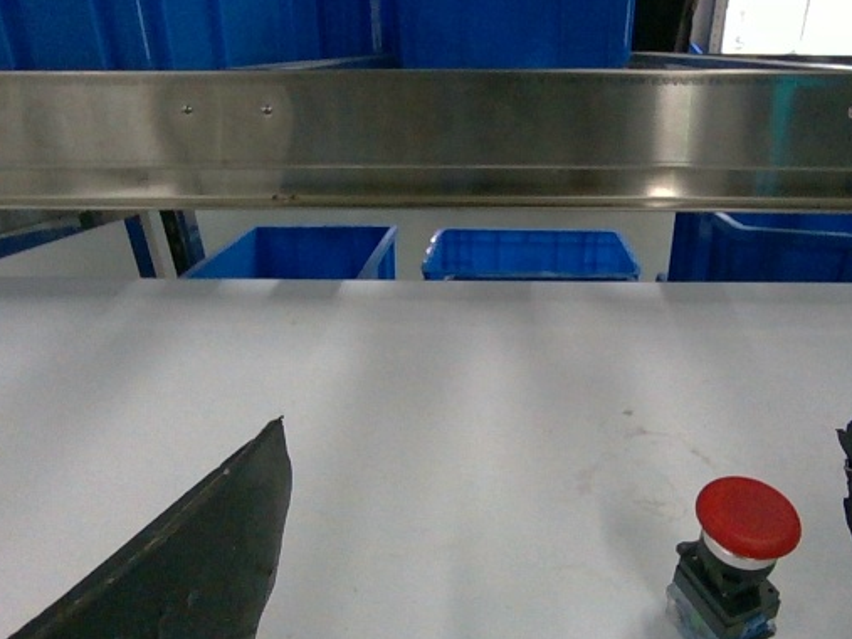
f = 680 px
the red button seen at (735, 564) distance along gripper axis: 9.4 cm.
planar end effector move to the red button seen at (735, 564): 7.8 cm right, 13.9 cm down.
